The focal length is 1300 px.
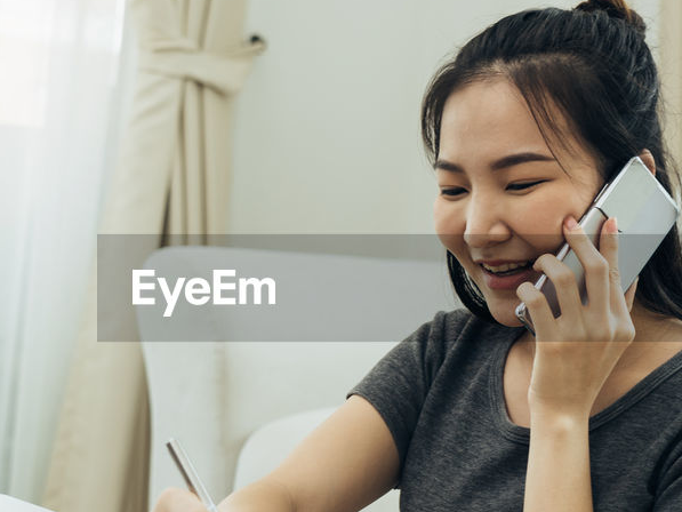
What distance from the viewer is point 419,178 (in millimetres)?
2796

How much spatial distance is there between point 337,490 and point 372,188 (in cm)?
186

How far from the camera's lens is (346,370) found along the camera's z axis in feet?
5.77

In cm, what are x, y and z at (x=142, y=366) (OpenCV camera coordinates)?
(-36, 20, 237)

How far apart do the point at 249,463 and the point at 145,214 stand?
31.2 inches

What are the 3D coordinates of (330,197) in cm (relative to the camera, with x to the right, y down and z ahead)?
(-2, -12, 278)

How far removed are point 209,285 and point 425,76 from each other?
3.54 ft

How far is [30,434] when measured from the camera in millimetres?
2325

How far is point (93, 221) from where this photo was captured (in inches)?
93.5

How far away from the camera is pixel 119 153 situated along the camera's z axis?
7.84 feet

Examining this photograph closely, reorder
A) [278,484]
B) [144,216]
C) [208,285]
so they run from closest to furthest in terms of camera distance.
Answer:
[278,484], [208,285], [144,216]

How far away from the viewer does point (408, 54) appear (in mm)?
2766

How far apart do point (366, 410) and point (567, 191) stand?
9.6 inches

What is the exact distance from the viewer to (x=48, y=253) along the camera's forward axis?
2.31 metres

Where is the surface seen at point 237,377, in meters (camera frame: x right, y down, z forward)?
(-0.15, 0.17, 1.82)

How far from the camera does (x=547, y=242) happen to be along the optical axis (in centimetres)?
88

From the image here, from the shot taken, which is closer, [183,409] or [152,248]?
[183,409]

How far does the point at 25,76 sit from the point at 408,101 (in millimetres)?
873

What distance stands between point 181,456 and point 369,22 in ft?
6.95

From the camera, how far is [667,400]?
857 mm

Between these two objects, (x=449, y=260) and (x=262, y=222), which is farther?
(x=262, y=222)

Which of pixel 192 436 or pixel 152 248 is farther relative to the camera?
pixel 152 248

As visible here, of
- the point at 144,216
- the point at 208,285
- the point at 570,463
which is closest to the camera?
the point at 570,463
